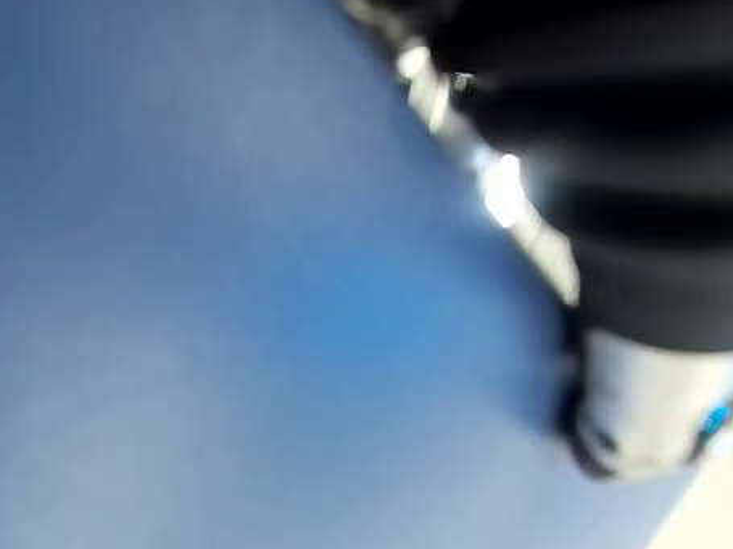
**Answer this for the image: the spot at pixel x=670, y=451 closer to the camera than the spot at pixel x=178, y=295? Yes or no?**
no

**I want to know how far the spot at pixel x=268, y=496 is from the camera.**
about 82 mm

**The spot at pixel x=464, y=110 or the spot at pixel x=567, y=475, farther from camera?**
the spot at pixel x=567, y=475

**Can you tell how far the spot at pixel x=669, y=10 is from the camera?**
about 53 mm

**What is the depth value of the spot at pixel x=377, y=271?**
about 113 mm

